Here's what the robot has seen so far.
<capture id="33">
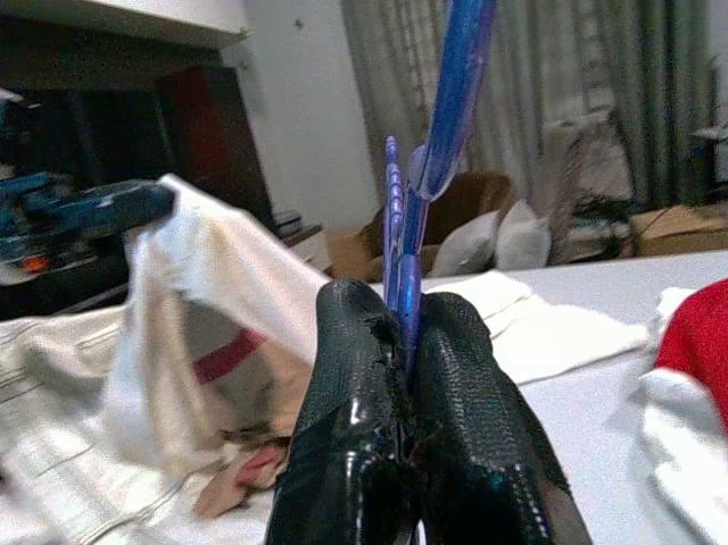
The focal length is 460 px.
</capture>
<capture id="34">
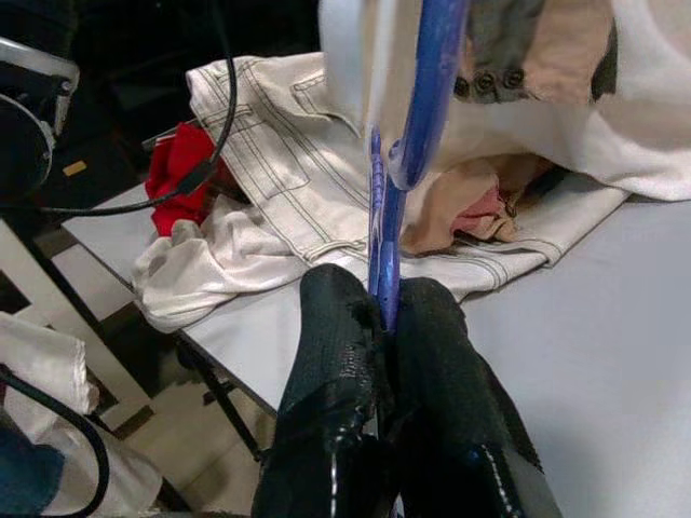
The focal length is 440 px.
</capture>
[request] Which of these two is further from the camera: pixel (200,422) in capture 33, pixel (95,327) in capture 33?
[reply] pixel (95,327) in capture 33
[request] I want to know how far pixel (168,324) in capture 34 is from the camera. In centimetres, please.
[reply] about 34.9 centimetres
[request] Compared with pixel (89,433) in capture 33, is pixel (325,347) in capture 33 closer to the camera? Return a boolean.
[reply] true
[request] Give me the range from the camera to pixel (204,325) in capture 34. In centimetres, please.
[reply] about 35.0 centimetres
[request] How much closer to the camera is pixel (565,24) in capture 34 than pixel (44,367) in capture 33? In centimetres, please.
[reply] 24.6 centimetres
